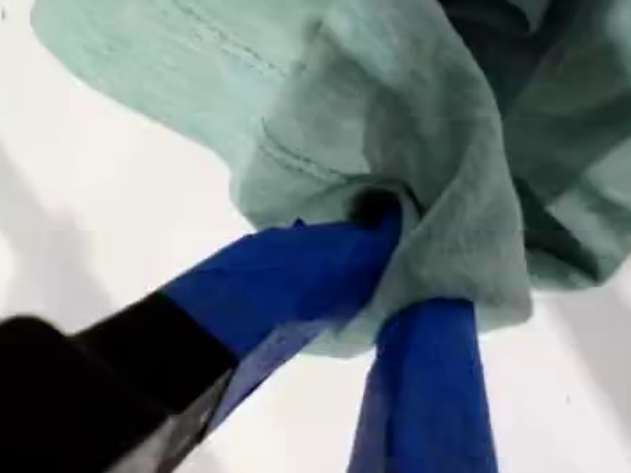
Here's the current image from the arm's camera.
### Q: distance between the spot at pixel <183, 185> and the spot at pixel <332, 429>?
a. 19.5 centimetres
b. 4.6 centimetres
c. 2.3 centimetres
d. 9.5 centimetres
d.

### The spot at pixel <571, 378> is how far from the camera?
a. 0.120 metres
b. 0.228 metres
b.

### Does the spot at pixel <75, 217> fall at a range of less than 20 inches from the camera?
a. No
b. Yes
b.

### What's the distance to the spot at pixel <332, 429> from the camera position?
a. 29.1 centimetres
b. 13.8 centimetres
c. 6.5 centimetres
a.

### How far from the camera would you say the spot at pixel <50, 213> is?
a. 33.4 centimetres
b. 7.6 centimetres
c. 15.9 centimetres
a.

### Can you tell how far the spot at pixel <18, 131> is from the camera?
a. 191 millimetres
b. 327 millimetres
b.

